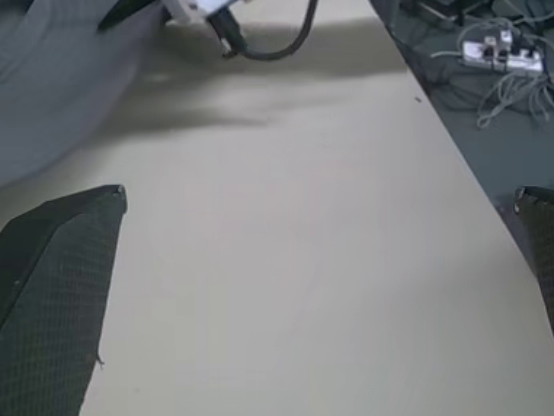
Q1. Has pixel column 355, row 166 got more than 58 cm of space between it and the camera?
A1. no

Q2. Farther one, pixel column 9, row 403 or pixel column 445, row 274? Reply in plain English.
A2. Pixel column 445, row 274 is the more distant one.

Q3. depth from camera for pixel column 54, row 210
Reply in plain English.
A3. About 8.1 cm.

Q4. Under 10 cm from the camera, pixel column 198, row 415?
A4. no

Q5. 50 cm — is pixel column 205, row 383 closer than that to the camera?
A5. yes

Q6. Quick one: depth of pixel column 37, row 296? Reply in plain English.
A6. Approximately 6.8 cm.

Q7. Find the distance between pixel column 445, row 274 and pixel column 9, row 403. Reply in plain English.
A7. Looks like 29.1 cm.

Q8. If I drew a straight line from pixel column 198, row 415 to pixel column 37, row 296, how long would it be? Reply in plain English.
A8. The distance is about 22.3 cm.

